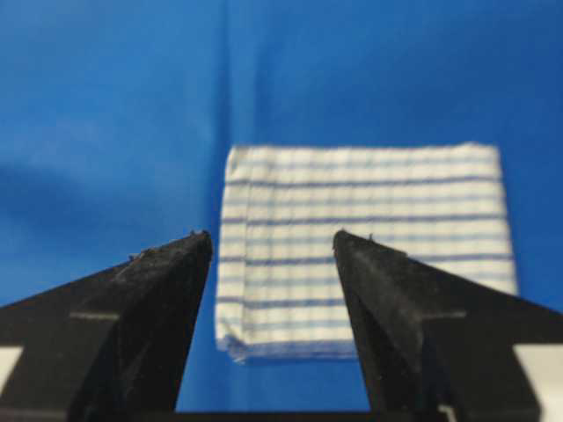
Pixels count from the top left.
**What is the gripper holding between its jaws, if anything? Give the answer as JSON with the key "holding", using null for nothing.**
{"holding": null}

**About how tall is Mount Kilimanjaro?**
Mount Kilimanjaro is about 5,895 metres tall.

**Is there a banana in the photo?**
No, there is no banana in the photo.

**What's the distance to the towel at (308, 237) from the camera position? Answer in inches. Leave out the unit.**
14.2

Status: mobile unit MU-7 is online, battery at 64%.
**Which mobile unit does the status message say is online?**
The status message says mobile unit MU-7 is online.

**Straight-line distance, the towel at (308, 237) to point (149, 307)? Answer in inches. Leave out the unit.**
10.4

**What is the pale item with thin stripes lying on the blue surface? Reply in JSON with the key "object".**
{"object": "folded cloth"}

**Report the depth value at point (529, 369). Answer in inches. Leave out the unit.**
3.0

